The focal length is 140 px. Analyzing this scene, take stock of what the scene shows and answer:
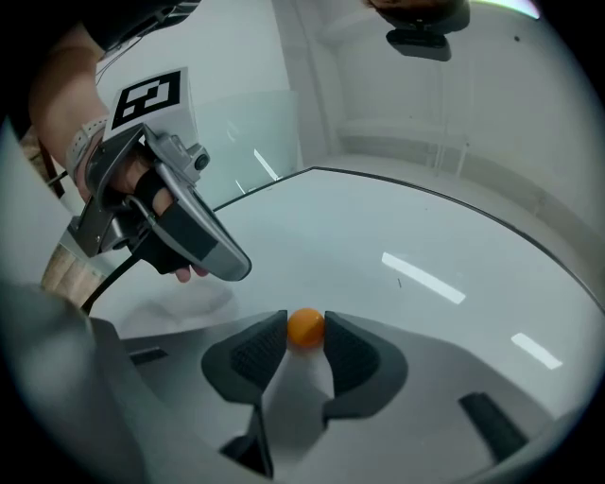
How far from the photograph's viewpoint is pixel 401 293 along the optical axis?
127mm

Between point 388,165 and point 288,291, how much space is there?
6.308ft

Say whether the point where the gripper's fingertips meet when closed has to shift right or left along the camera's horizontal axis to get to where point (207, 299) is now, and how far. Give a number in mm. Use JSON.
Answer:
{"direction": "left", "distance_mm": 117}

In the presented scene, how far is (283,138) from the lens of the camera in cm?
122.7

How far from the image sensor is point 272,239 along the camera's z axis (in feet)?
0.765

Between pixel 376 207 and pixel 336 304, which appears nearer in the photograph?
pixel 336 304

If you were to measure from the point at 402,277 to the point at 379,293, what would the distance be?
0.036 metres

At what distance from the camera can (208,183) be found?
3.540ft

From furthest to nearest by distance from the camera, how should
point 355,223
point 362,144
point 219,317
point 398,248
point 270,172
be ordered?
point 362,144, point 270,172, point 355,223, point 398,248, point 219,317

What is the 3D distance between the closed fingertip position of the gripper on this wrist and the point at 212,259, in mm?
76

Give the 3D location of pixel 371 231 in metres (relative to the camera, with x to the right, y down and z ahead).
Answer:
(0.099, -0.017, 0.199)

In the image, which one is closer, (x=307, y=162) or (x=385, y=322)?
(x=385, y=322)

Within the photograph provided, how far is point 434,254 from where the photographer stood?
0.495 feet

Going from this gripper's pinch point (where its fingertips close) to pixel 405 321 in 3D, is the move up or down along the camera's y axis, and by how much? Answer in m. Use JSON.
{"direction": "down", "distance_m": 0.023}

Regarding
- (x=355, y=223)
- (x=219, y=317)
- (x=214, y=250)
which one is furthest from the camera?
(x=355, y=223)

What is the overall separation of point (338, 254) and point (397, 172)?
161.2cm

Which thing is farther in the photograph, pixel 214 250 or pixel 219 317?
pixel 219 317

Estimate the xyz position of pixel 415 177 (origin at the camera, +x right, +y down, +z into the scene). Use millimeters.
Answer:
(1106, -649, 1133)

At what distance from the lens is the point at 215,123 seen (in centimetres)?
82.3

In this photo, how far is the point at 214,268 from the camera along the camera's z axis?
10.1cm

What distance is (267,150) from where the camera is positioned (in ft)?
4.024

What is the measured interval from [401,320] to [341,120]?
2618 mm

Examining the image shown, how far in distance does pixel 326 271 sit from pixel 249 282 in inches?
3.99

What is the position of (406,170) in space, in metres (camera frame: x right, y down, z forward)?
(1.128, -0.797, 1.285)

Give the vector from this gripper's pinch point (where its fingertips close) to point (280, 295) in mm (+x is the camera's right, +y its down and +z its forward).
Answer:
(-20, 8, 49)

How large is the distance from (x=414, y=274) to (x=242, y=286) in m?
0.215

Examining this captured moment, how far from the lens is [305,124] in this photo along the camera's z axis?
1.604 m
